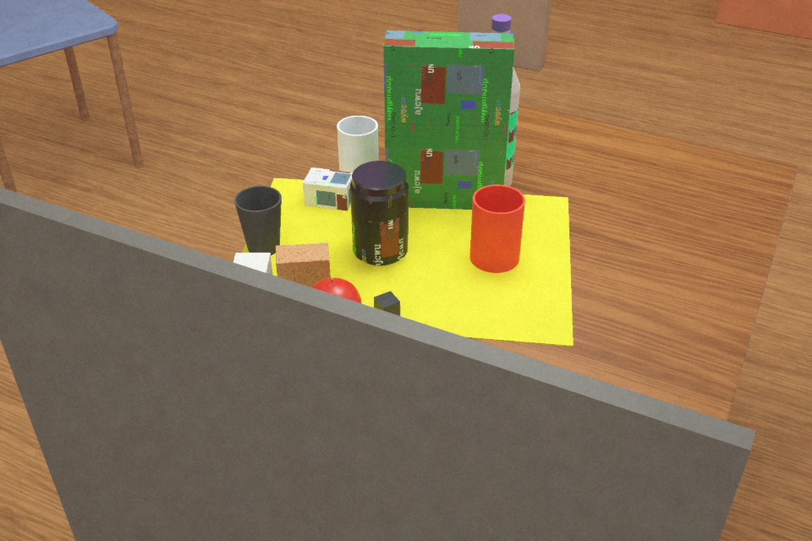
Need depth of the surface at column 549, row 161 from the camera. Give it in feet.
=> 5.4 ft
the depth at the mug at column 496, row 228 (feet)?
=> 4.4 ft
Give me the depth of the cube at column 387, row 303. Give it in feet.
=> 4.3 ft
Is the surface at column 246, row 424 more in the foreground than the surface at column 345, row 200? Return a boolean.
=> true
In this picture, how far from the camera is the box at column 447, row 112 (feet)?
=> 4.7 ft
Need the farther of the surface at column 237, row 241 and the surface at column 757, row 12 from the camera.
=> the surface at column 757, row 12
